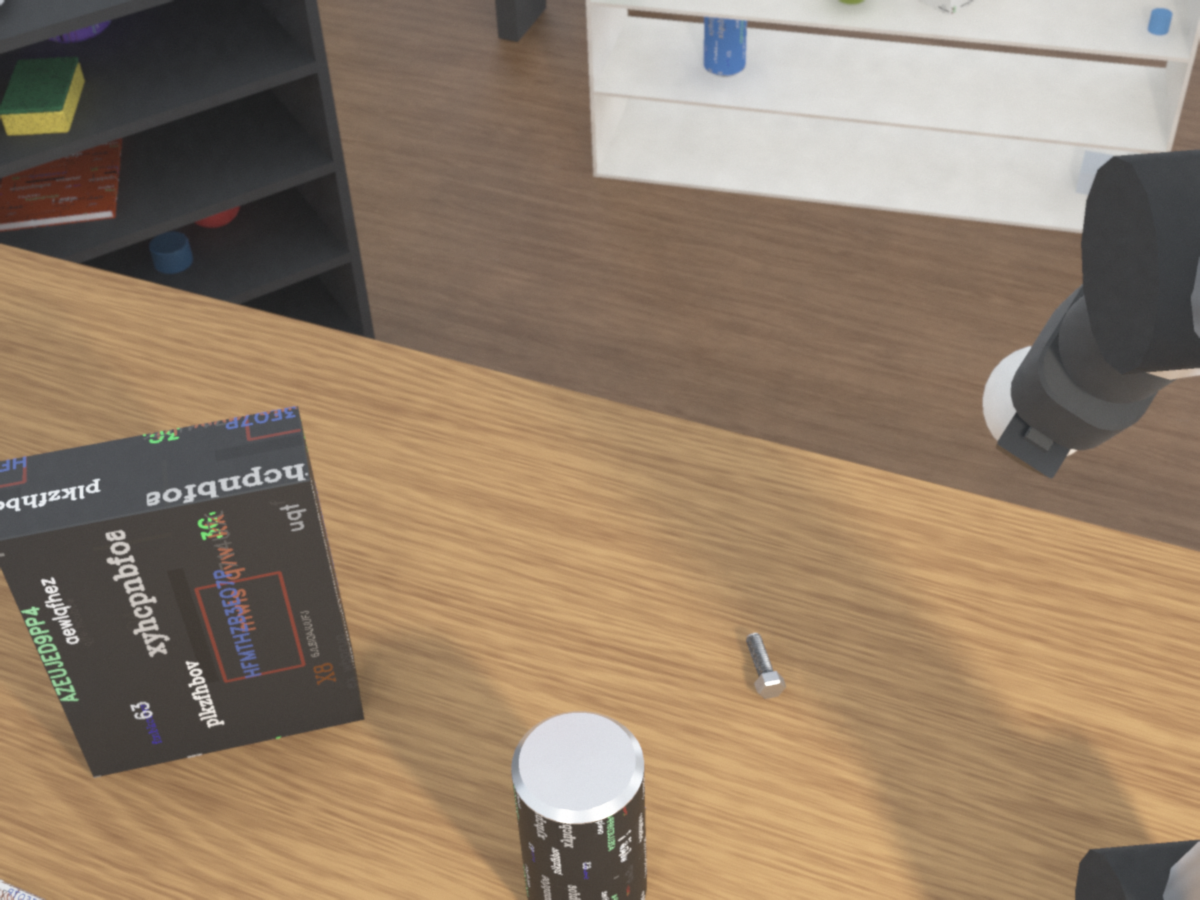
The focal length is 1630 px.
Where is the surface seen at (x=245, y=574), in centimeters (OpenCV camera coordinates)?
(-18.9, 6.6, 86.7)

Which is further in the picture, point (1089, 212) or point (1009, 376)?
point (1009, 376)

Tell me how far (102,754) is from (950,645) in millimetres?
510

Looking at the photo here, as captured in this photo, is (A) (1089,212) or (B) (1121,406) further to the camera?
(B) (1121,406)

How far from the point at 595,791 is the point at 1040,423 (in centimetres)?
30.0

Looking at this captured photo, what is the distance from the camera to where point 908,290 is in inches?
94.57

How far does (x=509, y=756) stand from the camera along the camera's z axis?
95.5 centimetres

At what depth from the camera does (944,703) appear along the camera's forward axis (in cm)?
97.2

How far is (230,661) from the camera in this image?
2.991ft

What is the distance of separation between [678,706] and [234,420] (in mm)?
315

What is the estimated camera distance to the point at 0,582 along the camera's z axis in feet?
3.49

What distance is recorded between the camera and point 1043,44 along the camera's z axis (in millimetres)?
2286

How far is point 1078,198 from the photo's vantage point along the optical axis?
253.7 centimetres

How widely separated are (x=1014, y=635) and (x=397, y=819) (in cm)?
39.1

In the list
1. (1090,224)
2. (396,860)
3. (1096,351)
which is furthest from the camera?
(396,860)

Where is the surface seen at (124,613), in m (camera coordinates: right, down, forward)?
(-0.253, 0.087, 0.865)

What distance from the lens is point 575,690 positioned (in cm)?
98.8
